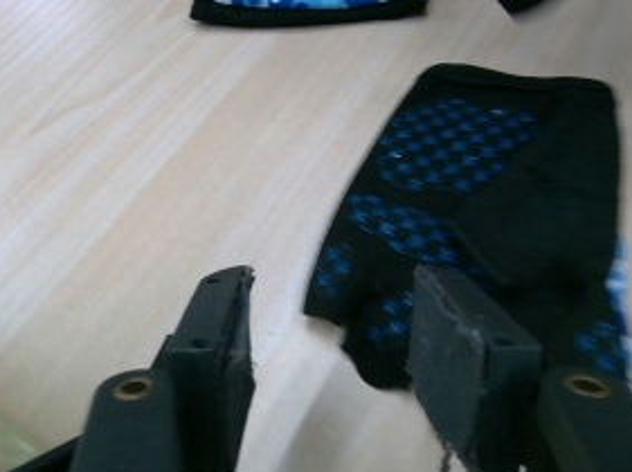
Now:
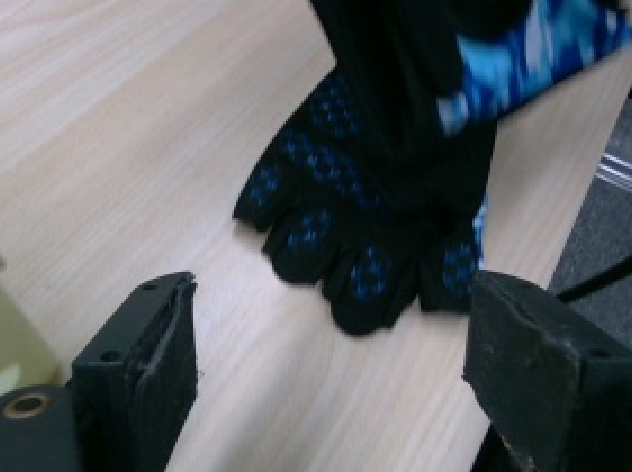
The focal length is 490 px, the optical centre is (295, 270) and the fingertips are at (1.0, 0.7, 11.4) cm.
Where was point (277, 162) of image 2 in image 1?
[346, 238]
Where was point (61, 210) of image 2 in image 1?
[118, 318]
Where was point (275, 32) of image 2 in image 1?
[328, 64]
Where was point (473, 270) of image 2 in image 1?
[617, 354]
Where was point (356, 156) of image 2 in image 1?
[441, 214]
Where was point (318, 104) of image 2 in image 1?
[386, 153]
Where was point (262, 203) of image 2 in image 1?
[334, 292]
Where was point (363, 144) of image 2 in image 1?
[448, 195]
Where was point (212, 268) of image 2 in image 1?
[286, 372]
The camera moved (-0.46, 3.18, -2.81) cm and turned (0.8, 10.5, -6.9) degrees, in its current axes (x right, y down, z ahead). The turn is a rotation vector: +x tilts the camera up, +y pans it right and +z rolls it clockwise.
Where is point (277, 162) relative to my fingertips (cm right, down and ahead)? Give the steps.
Same point in image 1: (346, 238)
Lens distortion: small
Without the rotation = (346, 238) rotated by (-0.8, -10.5, 6.9) degrees = (259, 246)
Disparity in y = 246 - 162 = 84 px
Pixels from centre = 246 - 270 = -24 px
Depth = (focal length × move down - pixels from centre × move ahead) / disparity = (490 × 3.18 - (-24) × (-2.81)) / 84 = (1558.2 - 67.44) / 84 = 1490.76 / 84 = 17.7 cm
Right of the camera = (x - centre x) × depth / focal length = (277 - 295) × 17.7 / 490 = -0.7 cm
Down from the camera = (y - centre y) × depth / focal length = (162 - 270) × 17.7 / 490 = -3.9 cm
From the fingertips = (right, down, depth) - fingertips = (-0.7, -3.9, 17.7) - (1.0, 0.7, 11.4) = (-1.7, -4.6, 6.3) cm
Between the fingers? no
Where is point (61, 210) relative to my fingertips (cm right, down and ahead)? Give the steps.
Same point in image 1: (118, 318)
Lens distortion: small
Without the rotation = (118, 318) rotated by (-0.8, -10.5, 6.9) degrees = (2, 300)
Disparity in y = 300 - 210 = 90 px
Pixels from centre = 300 - 270 = 30 px
Depth = (focal length × move down - pixels from centre × move ahead) / disparity = (490 × 3.18 - 30 × (-2.81)) / 90 = (1558.2 - (-84.3)) / 90 = 1642.5 / 90 = 18.2 cm
Right of the camera = (x - centre x) × depth / focal length = (61 - 295) × 18.2 / 490 = -8.7 cm
Down from the camera = (y - centre y) × depth / focal length = (210 - 270) × 18.2 / 490 = -2.2 cm
From the fingertips = (right, down, depth) - fingertips = (-8.7, -2.2, 18.2) - (1.0, 0.7, 11.4) = (-9.7, -2.9, 6.8) cm
Between the fingers? no
